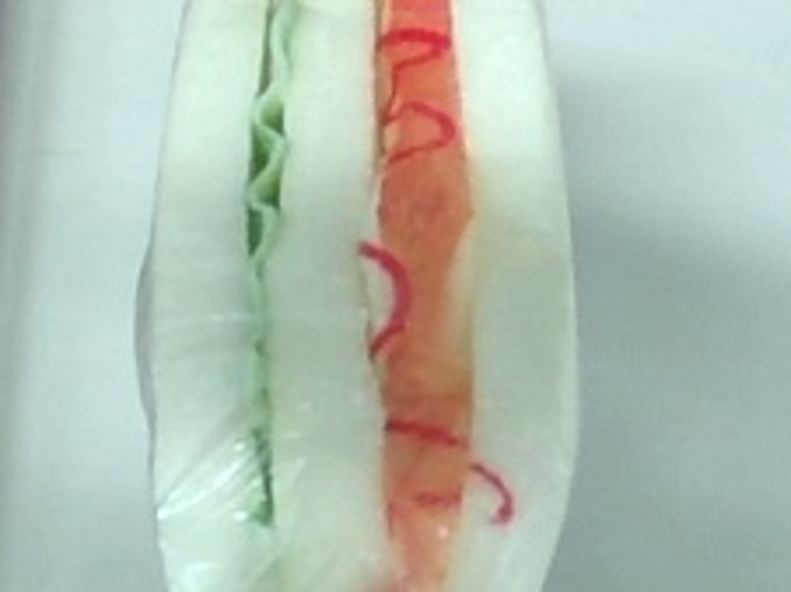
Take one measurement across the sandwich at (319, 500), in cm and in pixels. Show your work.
Real size ~ 4.0 cm
Edge pixels: (155, 500), (565, 500)
Apparent size = 565 - 155 = 410 px
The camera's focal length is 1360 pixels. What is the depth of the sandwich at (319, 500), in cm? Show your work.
Distance = focal length * real size / apparent size = 1360 * 4.0 / 410 = 13.3 cm
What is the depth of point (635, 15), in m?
0.305
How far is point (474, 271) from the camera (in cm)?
13.7
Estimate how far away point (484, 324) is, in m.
0.135
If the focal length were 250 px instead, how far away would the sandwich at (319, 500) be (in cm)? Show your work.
Distance = focal length * real size / apparent size = 250 * 4.0 / 410 = 2.4 cm
